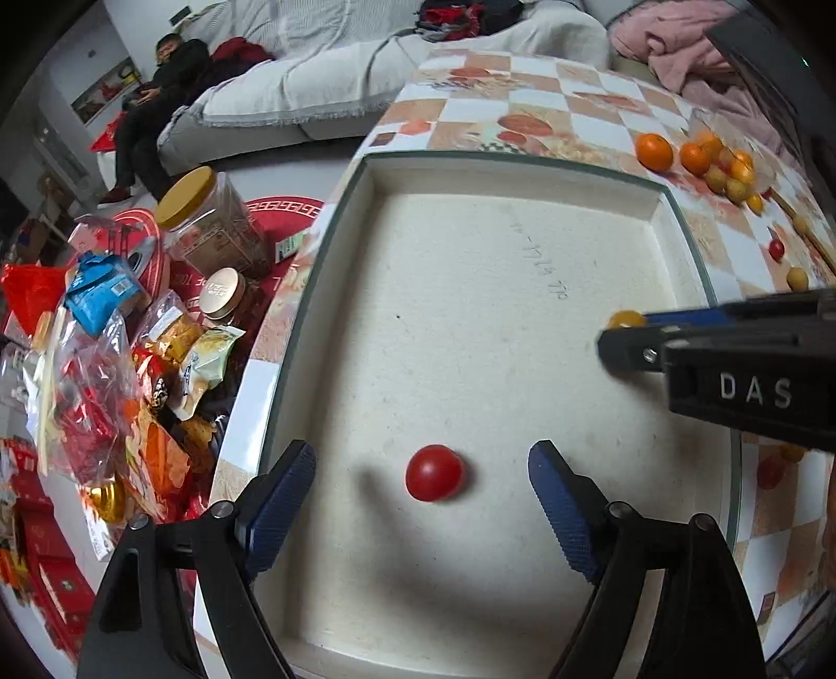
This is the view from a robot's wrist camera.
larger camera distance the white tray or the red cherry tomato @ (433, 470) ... The white tray.
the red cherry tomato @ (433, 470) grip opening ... 0.02 m.
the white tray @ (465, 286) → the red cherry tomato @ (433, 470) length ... 0.10 m.
